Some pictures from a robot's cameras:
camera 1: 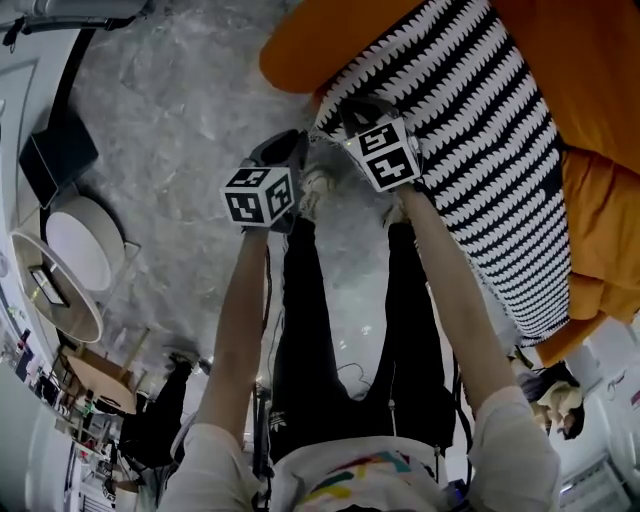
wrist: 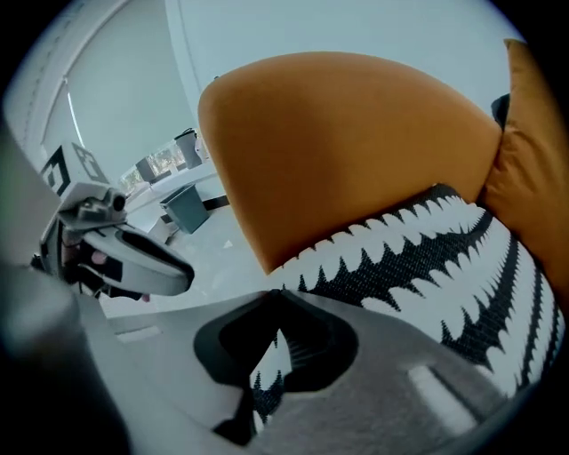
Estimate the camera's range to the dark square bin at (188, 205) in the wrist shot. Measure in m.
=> About 0.797 m.
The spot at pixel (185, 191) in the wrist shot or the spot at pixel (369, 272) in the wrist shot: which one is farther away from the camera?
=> The spot at pixel (185, 191) in the wrist shot.
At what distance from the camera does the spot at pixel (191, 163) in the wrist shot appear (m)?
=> About 0.804 m.
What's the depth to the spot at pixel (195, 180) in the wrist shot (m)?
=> About 0.889 m.
